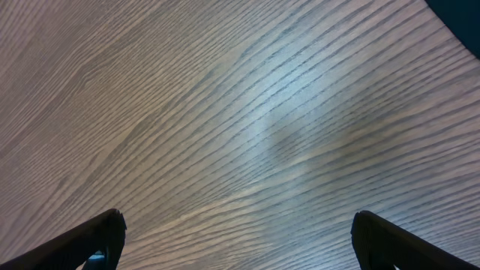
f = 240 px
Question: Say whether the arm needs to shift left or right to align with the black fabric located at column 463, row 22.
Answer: right

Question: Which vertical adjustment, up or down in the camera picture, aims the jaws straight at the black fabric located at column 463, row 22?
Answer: up

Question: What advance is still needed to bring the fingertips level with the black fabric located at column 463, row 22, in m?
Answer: 0.128

